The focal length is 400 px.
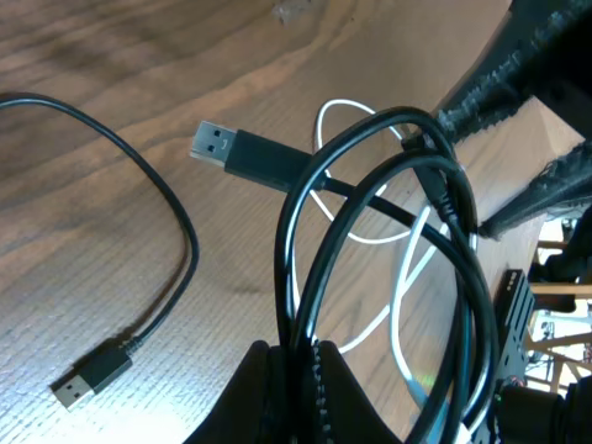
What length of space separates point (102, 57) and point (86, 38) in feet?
0.04

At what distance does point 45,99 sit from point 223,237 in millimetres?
121

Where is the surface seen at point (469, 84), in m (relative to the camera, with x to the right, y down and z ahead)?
(0.056, -0.045, 0.130)

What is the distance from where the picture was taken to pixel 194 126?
0.817 feet

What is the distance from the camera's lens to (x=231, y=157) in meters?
0.13

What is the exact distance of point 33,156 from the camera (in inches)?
7.42

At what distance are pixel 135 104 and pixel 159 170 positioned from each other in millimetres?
39

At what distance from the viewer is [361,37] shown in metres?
0.38

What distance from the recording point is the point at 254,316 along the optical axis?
267 millimetres

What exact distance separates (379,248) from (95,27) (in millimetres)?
272

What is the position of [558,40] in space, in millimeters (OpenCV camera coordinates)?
(88, -61, 134)

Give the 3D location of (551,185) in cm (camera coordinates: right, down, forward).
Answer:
(7.6, -1.1, 11.9)

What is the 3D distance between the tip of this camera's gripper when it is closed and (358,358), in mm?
259

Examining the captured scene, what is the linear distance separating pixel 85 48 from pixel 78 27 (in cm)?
1.1

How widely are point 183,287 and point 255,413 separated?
0.18 meters

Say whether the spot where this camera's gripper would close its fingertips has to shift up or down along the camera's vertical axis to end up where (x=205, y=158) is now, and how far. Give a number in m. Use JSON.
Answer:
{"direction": "up", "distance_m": 0.054}

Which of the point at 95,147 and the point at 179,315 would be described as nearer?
the point at 95,147

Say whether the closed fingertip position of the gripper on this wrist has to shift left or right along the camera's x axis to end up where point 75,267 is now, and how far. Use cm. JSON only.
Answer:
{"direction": "left", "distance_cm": 10.7}

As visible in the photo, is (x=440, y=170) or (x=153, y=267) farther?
(x=153, y=267)

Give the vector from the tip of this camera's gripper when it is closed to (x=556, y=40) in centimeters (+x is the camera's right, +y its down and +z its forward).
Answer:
(8.9, -9.5, 3.8)

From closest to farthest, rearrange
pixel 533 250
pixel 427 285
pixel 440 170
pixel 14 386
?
1. pixel 440 170
2. pixel 14 386
3. pixel 427 285
4. pixel 533 250

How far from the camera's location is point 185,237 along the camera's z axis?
9.38 inches

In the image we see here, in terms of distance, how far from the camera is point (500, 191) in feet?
1.89

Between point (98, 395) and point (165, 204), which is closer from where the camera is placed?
point (98, 395)

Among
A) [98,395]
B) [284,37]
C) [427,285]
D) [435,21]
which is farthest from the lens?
[435,21]

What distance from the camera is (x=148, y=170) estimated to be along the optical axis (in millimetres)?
224

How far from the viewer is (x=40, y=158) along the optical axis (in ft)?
0.62
